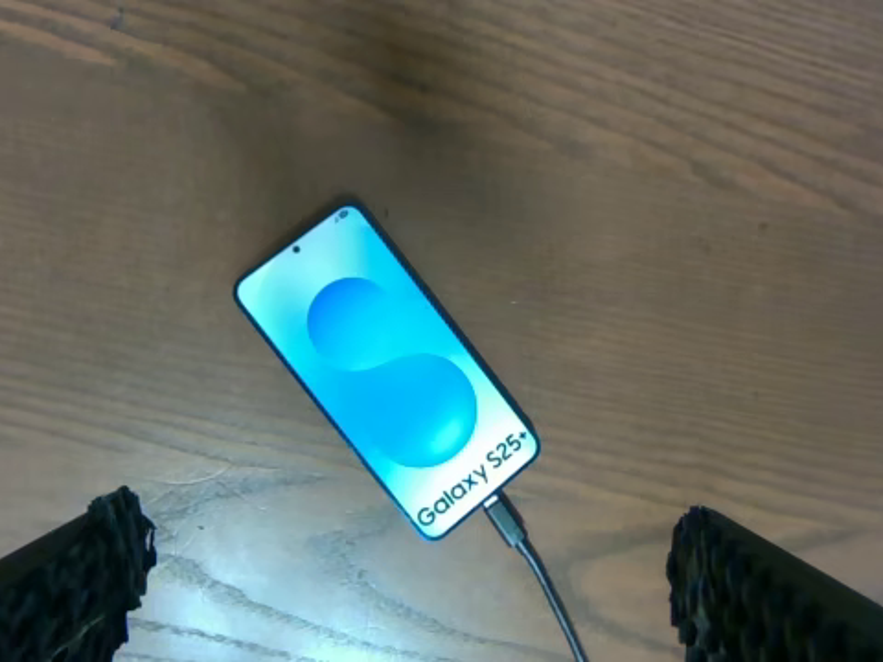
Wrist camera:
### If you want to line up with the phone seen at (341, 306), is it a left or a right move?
I'd say left.

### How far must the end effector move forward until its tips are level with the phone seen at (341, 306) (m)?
It's 0.190 m.

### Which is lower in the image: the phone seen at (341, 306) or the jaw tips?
In the image, the jaw tips appear lower than the phone seen at (341, 306).

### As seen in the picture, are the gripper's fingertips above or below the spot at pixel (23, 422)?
The gripper's fingertips appear below the spot at pixel (23, 422) in the picture.

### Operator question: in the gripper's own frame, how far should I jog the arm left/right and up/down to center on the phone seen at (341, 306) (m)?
Move the gripper 0.032 m to the left and 0.042 m down.

